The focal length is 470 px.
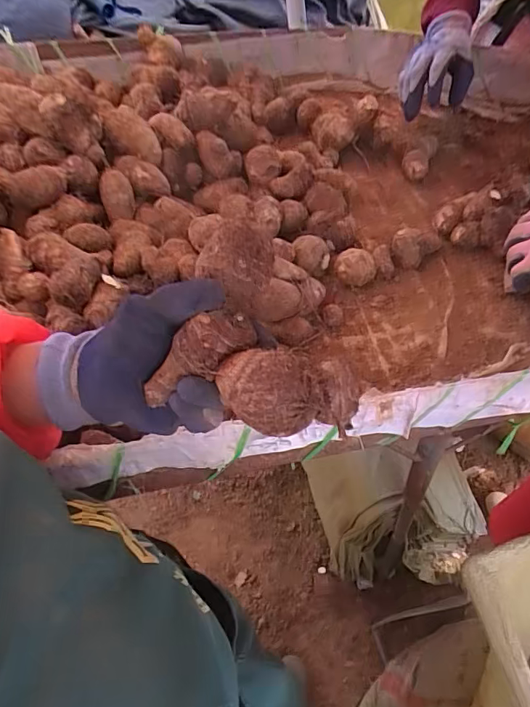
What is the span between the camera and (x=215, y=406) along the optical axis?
0.324 metres

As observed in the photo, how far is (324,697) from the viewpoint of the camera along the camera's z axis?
997 mm

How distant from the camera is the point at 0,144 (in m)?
0.628

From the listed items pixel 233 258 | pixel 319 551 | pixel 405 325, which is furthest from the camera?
pixel 319 551

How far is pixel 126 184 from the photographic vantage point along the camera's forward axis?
640 mm

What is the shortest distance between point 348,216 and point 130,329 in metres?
0.448

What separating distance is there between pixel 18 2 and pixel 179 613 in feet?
6.467

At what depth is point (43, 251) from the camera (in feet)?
1.755

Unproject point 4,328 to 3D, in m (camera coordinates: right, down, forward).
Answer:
(-0.178, -0.013, 0.344)

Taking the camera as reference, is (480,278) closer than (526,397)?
No

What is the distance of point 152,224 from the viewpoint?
2.119ft

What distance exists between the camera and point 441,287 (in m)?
0.632

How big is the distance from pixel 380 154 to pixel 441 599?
3.360 ft

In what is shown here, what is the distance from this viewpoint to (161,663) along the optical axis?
22.6cm

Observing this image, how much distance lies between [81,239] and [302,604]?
40.57 inches

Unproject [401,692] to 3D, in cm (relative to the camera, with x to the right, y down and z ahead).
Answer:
(29.2, 72.6, 88.0)

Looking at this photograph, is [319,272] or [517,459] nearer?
[319,272]

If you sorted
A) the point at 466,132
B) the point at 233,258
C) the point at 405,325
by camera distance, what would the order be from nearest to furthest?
1. the point at 233,258
2. the point at 405,325
3. the point at 466,132

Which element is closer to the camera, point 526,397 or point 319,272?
point 526,397

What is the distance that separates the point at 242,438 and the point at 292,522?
987 millimetres

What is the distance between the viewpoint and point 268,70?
3.130 feet

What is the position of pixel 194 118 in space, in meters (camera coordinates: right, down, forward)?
(-0.091, -0.308, 0.710)

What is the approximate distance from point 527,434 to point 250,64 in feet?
3.306
